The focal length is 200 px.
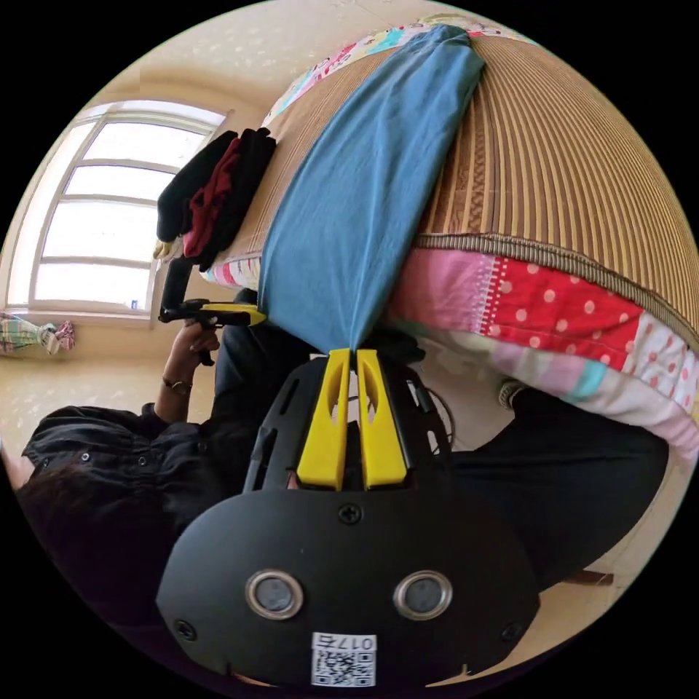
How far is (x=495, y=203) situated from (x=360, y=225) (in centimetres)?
11.2

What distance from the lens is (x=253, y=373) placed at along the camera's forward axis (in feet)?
1.410

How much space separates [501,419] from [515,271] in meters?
0.812

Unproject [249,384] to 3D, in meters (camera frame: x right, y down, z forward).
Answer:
(-0.231, 0.060, 0.421)

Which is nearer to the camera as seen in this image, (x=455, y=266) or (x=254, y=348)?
(x=455, y=266)

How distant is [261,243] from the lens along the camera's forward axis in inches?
12.92

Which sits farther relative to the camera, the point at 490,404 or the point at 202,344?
the point at 490,404

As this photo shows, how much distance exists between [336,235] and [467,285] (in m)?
0.133

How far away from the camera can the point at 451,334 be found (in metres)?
0.147

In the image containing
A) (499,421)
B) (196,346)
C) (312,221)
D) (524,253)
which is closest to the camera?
(524,253)

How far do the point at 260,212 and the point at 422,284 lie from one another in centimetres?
43.1

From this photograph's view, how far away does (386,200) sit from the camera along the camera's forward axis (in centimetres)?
13.8

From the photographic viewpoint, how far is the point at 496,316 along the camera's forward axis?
115 millimetres

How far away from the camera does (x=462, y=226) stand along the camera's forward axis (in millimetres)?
111

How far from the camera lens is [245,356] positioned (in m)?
0.430

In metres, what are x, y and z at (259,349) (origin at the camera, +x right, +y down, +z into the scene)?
(-0.213, -0.018, 0.438)

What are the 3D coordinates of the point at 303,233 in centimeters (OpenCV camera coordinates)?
(-6.0, -15.0, 21.7)

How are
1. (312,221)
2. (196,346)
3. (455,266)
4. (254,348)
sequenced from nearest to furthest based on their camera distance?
(455,266)
(312,221)
(196,346)
(254,348)

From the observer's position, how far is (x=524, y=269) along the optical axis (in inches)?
3.58

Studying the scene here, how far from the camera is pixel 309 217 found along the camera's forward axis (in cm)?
21.0

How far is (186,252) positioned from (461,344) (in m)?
0.742

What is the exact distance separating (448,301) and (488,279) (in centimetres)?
3.3

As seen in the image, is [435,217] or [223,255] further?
[223,255]
